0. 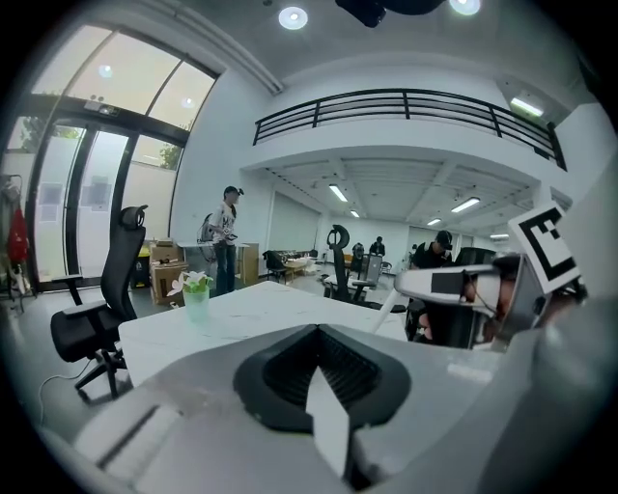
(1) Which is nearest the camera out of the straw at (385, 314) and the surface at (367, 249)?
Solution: The straw at (385, 314).
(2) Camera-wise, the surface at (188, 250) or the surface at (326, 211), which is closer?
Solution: The surface at (188, 250).
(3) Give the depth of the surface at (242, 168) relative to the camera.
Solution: 8.9 feet.
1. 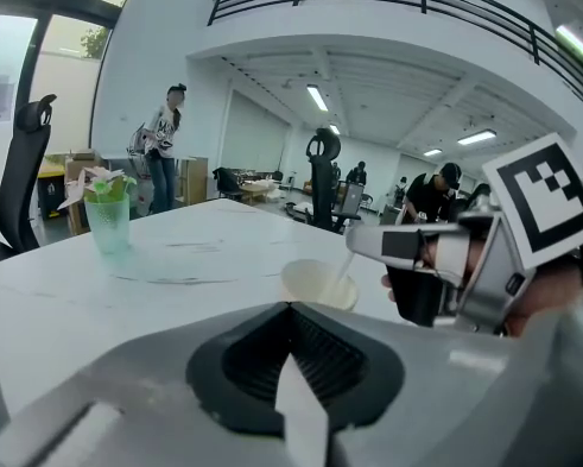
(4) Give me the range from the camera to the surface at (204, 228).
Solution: 1.4 feet.
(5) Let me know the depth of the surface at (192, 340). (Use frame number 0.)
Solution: 0.9 feet.
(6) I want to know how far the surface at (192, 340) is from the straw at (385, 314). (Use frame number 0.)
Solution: 1.4 feet.
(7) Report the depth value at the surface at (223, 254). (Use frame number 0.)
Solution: 6.6 feet.
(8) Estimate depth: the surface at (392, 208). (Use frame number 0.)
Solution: 15.1 feet.
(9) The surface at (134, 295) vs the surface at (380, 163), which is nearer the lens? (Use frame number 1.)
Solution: The surface at (134, 295).
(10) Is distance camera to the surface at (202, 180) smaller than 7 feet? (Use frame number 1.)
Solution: No.
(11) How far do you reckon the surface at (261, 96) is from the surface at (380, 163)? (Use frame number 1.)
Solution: 12.2 feet.
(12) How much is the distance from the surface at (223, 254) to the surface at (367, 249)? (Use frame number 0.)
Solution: 15.6 feet.
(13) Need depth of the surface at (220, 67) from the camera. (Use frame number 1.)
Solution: 7.4 feet.
